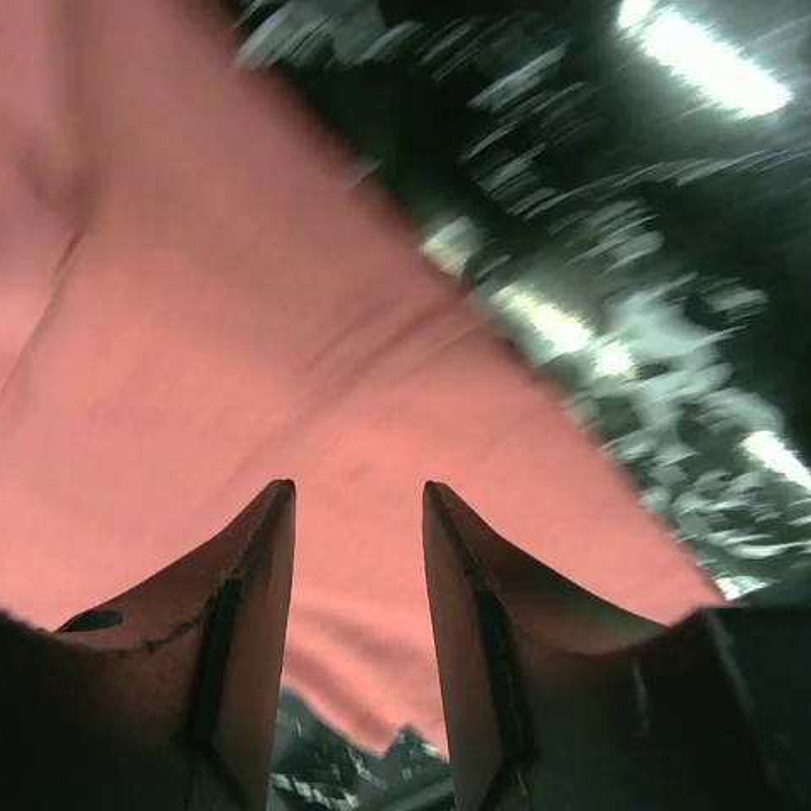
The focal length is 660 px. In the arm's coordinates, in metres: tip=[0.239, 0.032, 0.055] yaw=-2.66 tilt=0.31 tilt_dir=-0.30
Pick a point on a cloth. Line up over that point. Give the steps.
Cloth: pixel (115, 303)
Where the gripper would land: (394, 384)
Error right in the picture ≈ -0.081 m
Error up in the picture ≈ 0.018 m
Picture right, in the arm's axes = (cos(yaw), sin(yaw)) = (cos(-2.66), sin(-2.66)) = (-0.886, -0.463)
Picture up, in the arm's axes = (-sin(yaw), cos(yaw)) = (0.463, -0.886)
Move = error right × picture right + error up × picture up = -0.081 × (-0.886, -0.463) + 0.018 × (0.463, -0.886) = (0.080, 0.022) m
Target = tip + move = (0.239, 0.032) + (0.080, 0.022) = (0.319, 0.054) m
Distance to move = √(0.080² + 0.022²) = 0.083 m
Lined up before the move (within 0.02 m)? 0.083 ≥ 0.02, so no
